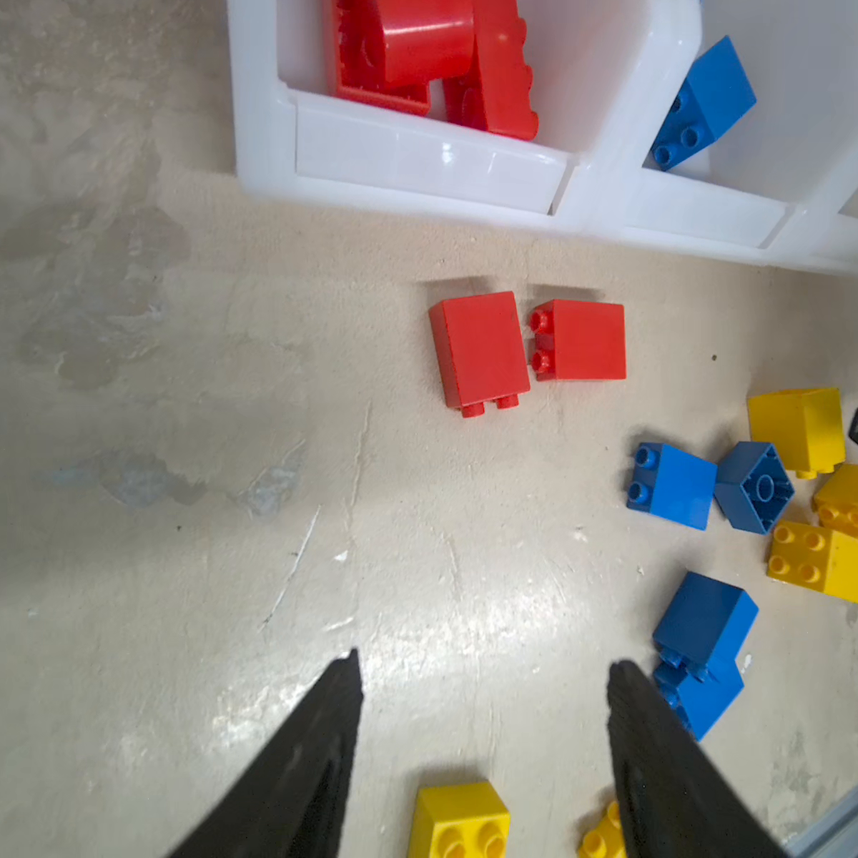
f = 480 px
If the yellow brick at column 818, row 558 slid into the blue lego at column 675, row 477, which way would the blue lego at column 675, row 477 get knocked from the camera's view, right or left?
A. left B. right
A
Suppose the image is a map with north at the top. Is the yellow lego at column 794, row 418 north of the yellow brick at column 818, row 558?
A. yes B. no
A
Which side edge of the image, right or left, would the blue brick at column 756, row 490 reach if pushed sideways along the longest route out?
A. left B. right
A
